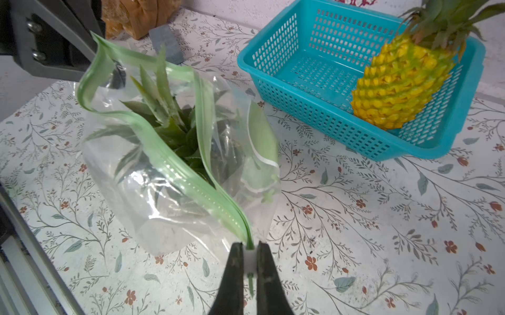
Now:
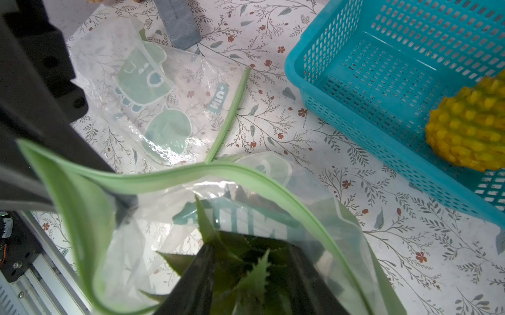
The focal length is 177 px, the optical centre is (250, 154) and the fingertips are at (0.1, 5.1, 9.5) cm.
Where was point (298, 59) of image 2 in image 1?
[248, 54]
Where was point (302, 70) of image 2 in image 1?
[254, 65]
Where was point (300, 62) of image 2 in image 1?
[251, 57]
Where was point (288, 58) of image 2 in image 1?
[239, 54]
